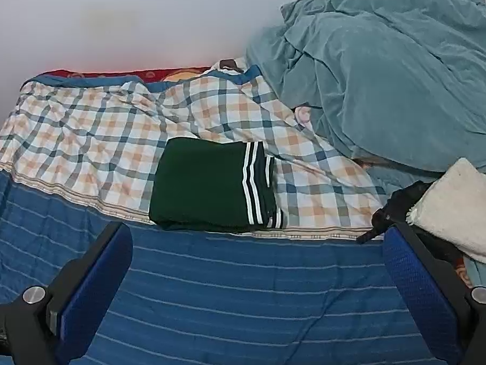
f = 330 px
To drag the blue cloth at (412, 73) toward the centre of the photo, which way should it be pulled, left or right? left
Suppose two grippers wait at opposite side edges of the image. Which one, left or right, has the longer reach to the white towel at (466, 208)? left
